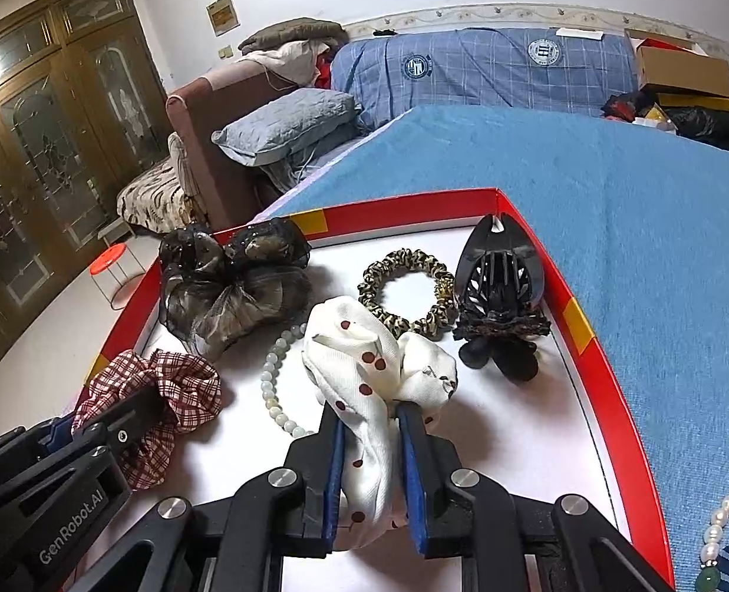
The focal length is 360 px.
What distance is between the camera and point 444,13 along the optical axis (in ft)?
4.454

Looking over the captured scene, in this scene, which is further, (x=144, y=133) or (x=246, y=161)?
(x=144, y=133)

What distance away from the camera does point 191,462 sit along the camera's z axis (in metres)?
0.147

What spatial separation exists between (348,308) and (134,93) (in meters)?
3.778

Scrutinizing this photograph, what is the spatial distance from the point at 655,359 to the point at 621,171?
23.7 centimetres

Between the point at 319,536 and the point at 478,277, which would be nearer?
the point at 319,536

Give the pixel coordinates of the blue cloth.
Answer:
(697, 261)

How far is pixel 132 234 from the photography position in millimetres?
2672

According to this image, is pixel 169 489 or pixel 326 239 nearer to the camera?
pixel 169 489

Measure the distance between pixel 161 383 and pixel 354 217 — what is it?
16.6 cm

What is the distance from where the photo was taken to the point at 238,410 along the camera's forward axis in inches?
6.54

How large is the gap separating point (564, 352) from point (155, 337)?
254mm

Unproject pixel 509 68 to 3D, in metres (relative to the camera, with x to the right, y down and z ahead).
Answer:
(0.584, -0.934, 1.168)

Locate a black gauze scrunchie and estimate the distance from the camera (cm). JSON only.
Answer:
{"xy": [231, 284], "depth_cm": 18.5}

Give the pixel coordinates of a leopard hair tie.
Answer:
(407, 288)

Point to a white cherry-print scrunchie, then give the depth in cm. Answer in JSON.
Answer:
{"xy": [372, 371], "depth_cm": 11.1}

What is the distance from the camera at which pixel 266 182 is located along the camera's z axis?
161.3cm

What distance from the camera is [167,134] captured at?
9.764 feet

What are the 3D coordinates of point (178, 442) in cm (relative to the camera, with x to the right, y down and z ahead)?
(-9.6, 7.4, 15.6)

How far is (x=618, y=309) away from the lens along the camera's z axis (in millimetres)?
168

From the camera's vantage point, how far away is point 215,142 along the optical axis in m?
1.443
